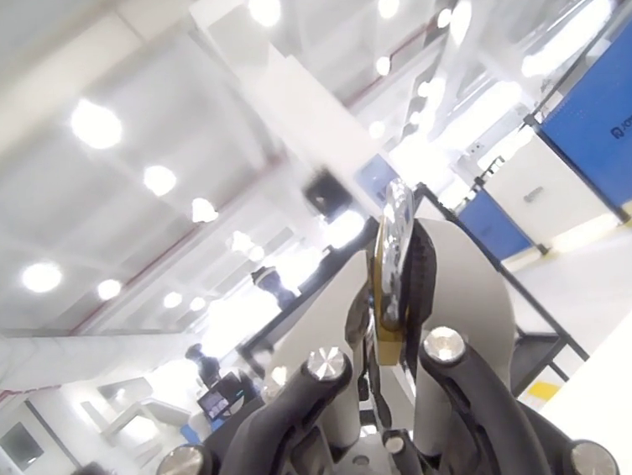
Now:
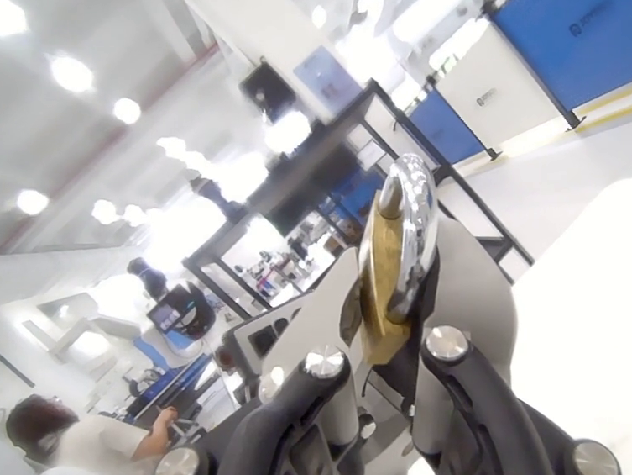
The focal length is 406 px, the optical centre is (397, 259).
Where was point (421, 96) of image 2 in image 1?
[470, 195]
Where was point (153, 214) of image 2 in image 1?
[214, 304]
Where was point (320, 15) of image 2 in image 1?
[377, 128]
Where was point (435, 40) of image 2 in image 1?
[482, 146]
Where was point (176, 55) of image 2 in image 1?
[250, 165]
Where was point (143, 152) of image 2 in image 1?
[212, 247]
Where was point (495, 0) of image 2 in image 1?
[537, 112]
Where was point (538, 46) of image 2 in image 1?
[581, 148]
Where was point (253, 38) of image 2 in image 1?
[318, 149]
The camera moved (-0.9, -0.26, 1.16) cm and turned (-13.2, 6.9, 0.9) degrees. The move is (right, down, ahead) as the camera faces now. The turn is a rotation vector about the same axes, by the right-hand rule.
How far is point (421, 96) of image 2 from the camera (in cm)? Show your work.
Same point in image 1: (470, 195)
Lens distortion: small
With the camera's turn undone = (470, 195) rotated by (13.2, -6.9, -0.9) degrees = (421, 94)
Shift in y = 94 - 96 = -2 px, too small to triangulate
Depth by eye ≈ 444.3 cm
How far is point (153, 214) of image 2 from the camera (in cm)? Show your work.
Same point in image 1: (214, 304)
Lens distortion: small
With the camera's turn undone = (214, 304) rotated by (13.2, -6.9, -0.9) degrees = (151, 213)
Shift in x = 151 - 153 = -2 px, too small to triangulate
Depth by eye ≈ 533.8 cm
